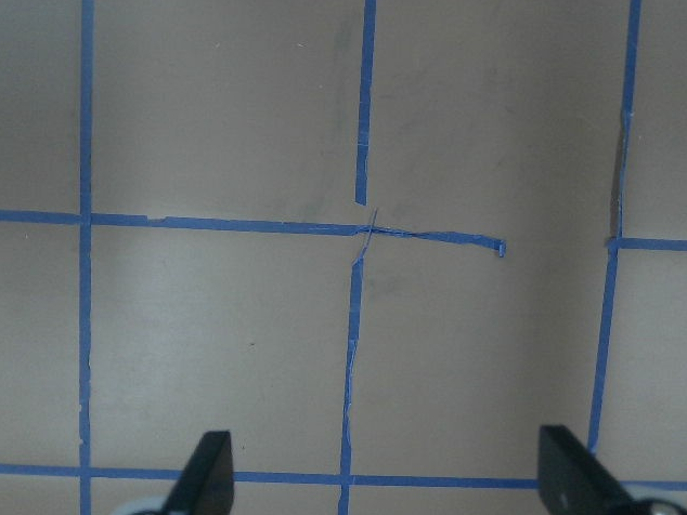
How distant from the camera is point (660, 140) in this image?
18.13 inches

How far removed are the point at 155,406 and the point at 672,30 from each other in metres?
0.58

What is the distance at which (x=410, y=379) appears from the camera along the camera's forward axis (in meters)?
0.48

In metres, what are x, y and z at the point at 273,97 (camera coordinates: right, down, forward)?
(-0.062, -0.141, 0.445)

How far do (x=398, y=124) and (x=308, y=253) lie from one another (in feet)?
0.46

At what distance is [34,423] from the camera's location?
1.532 ft

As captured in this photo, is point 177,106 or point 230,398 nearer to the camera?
point 177,106

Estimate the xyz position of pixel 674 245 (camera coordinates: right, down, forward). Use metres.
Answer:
(0.311, -0.012, 0.471)

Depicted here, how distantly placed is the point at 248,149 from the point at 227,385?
0.22m

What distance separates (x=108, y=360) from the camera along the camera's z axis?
46.4 centimetres

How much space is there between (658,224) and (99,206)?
1.683ft

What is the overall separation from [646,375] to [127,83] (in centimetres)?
55.2

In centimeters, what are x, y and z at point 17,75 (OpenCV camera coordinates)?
(-28.3, -15.9, 43.5)

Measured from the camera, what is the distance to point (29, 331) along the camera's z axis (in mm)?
458

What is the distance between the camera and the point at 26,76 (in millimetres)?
435

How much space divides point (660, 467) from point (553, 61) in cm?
40.8

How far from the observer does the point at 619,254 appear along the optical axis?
47.1 cm

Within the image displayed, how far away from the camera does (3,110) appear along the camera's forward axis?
0.44 m

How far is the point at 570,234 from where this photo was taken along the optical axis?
1.532 ft

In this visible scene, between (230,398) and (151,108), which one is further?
(230,398)
